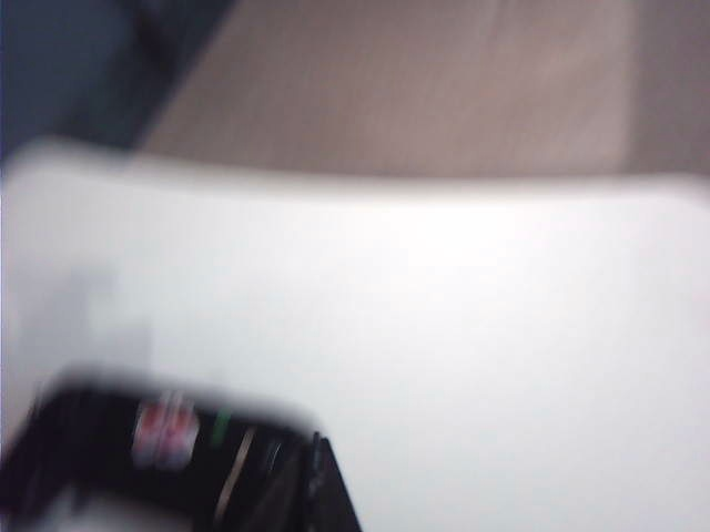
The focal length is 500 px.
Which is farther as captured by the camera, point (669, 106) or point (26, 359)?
point (669, 106)

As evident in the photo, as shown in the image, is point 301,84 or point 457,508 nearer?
point 457,508

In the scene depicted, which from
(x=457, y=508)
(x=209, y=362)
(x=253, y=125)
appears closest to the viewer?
(x=457, y=508)

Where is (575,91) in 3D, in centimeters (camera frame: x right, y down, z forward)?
(56.8, -46.0, 134.8)

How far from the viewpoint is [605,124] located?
4.154 ft

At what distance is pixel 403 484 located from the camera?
311 millimetres

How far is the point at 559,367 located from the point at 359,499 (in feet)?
0.498

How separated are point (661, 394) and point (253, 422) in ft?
0.825

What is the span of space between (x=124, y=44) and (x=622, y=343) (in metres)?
1.708

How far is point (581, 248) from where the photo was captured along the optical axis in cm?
36.8

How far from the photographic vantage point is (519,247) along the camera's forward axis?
1.244ft

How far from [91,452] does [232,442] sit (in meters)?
0.095

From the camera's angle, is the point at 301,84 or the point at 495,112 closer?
the point at 495,112

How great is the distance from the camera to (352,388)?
35.2 cm

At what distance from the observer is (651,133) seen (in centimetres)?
121.9

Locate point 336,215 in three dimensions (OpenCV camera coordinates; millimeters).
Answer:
(-21, -42, 436)

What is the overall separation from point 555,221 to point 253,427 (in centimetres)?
26.3

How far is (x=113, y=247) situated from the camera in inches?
18.49

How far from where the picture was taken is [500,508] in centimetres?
29.4

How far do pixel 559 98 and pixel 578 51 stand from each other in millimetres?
190

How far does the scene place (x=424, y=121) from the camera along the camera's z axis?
1425 millimetres

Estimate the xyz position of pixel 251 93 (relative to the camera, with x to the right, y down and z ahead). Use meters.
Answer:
(-0.367, -0.570, 1.687)

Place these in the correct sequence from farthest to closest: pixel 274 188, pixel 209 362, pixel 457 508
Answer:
pixel 274 188 > pixel 209 362 > pixel 457 508
